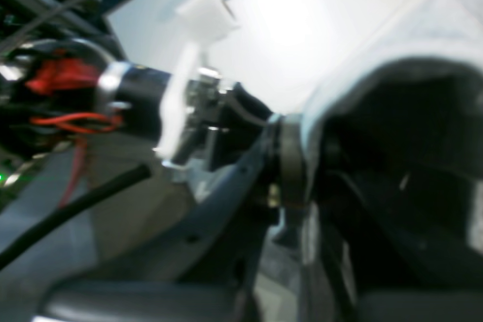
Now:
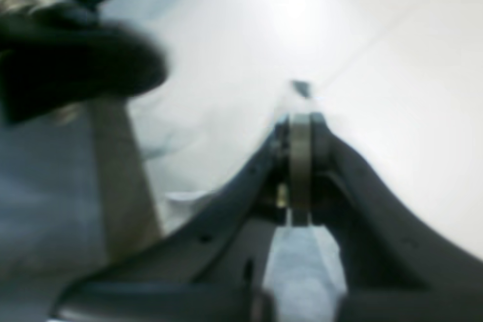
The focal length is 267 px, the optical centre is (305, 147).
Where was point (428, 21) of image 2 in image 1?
out of view
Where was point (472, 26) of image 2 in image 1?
out of view
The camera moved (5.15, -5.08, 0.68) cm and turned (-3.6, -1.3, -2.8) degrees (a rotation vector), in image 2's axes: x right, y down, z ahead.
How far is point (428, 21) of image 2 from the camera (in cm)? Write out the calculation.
In image 1: out of view, so can't triangulate
Estimated depth: about 23.1 cm
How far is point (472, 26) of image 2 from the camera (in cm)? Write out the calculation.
In image 1: out of view, so can't triangulate
Estimated depth: about 21.4 cm
